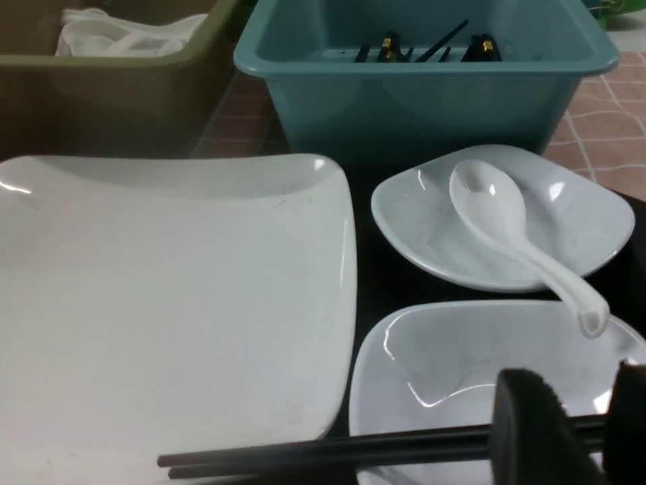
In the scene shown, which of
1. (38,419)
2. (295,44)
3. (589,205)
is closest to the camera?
(38,419)

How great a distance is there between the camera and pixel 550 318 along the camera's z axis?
0.277 meters

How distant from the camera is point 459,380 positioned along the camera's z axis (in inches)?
11.31

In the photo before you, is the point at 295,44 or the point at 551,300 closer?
the point at 551,300

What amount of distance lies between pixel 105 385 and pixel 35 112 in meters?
0.219

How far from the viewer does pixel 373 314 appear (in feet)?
1.080

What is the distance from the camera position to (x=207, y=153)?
47.5 centimetres

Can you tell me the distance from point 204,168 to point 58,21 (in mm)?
315

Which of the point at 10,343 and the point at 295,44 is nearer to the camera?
the point at 10,343

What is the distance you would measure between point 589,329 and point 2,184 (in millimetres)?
363

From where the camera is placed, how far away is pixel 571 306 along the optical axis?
0.262 metres

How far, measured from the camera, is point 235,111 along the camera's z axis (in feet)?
1.732

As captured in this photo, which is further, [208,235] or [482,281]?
[208,235]

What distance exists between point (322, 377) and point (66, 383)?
0.411 ft

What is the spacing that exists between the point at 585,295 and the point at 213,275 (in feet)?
0.677

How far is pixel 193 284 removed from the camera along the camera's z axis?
0.358 meters

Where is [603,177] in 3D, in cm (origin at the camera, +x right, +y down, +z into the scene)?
(19.9, -4.6, 42.6)

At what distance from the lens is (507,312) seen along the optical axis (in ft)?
0.921

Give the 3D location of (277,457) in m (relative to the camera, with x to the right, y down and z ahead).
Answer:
(-0.018, 0.086, 0.244)

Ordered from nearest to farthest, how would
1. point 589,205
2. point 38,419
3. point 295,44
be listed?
1. point 38,419
2. point 589,205
3. point 295,44

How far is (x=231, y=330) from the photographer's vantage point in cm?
32.6

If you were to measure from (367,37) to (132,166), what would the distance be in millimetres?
291

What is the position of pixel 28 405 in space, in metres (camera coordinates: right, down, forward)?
(-0.138, 0.077, 0.295)
